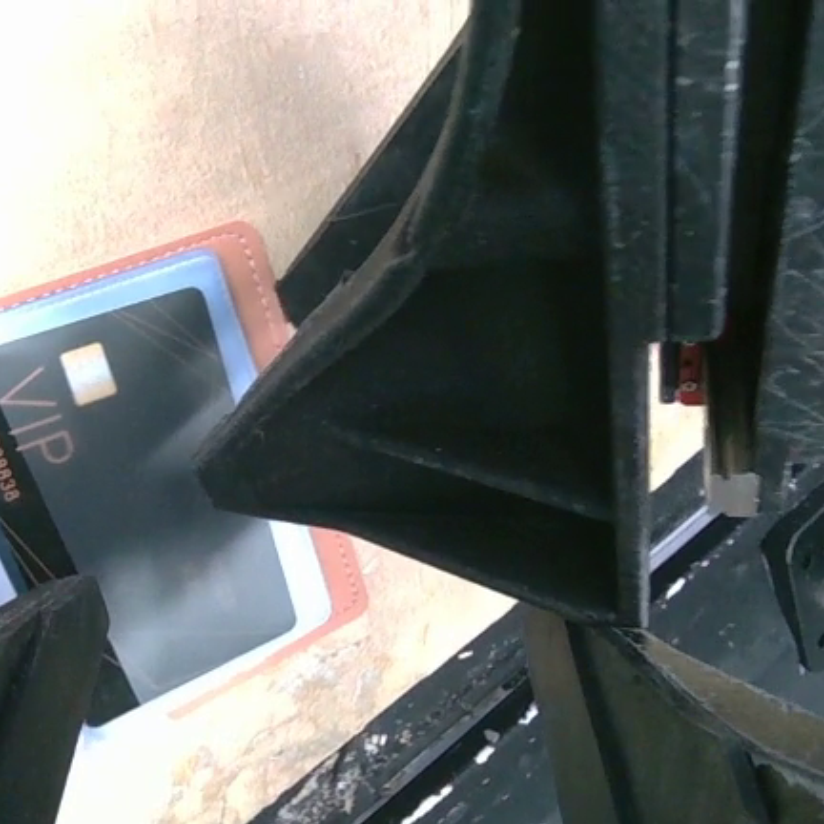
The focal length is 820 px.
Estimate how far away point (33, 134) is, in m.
0.16
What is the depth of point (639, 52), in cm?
6.3
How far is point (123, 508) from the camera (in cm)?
17.1
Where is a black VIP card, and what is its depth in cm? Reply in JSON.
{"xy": [88, 405], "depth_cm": 16.3}
